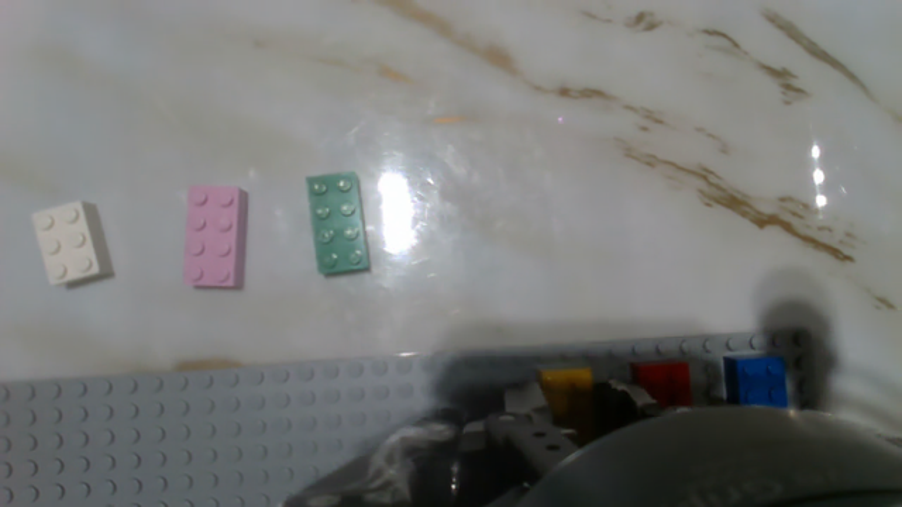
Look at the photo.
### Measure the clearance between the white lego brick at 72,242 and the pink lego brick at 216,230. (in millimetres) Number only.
24

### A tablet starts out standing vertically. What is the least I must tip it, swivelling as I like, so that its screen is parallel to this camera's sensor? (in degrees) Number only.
86

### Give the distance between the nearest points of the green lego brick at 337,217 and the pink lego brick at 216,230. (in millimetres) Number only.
20

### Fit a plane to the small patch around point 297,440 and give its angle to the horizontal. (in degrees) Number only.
1

